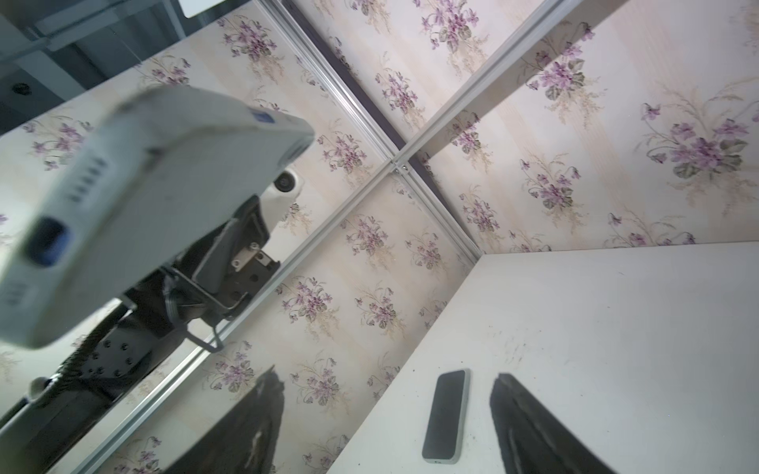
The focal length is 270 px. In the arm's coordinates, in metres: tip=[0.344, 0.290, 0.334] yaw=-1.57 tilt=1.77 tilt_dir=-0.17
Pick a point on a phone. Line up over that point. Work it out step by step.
Phone: at (441, 450)
Where the gripper would land: below the picture
Gap right in the picture ≈ -0.155 m
Gap up in the picture ≈ 0.275 m
Picture right, in the arm's axes = (cos(yaw), sin(yaw)) = (cos(-1.57), sin(-1.57)) = (0.001, -1.000)
Picture up, in the arm's axes = (-sin(yaw), cos(yaw)) = (1.000, 0.001)
Move = gap right * picture right + gap up * picture up = -0.155 * (0.001, -1.000) + 0.275 * (1.000, 0.001) = (0.275, 0.155) m
Goal = tip + move = (0.344, 0.290) + (0.275, 0.155) = (0.619, 0.445) m
Distance to move = sqrt(0.275^2 + 0.155^2) = 0.316 m
Lined up before moving (within 0.02 m)? 0.316 >= 0.02, so no
